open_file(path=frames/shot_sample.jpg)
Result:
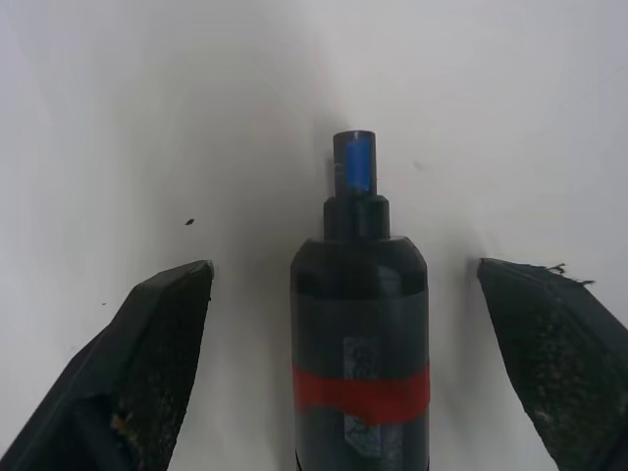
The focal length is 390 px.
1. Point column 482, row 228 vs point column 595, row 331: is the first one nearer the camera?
no
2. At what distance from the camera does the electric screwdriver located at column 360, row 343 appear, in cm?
around 8.2 centimeters
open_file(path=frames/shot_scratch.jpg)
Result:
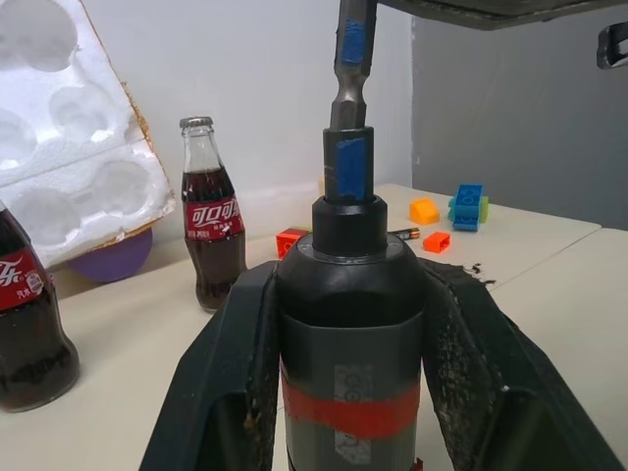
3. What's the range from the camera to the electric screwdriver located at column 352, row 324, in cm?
around 7.8 centimeters
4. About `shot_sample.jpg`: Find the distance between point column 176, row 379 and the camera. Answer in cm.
around 7.5 centimeters
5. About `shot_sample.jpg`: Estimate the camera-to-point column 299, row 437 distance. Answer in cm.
around 9.2 centimeters
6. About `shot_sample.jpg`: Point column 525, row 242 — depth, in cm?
around 10.6 centimeters
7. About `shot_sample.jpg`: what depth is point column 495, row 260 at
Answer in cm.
around 9.8 centimeters
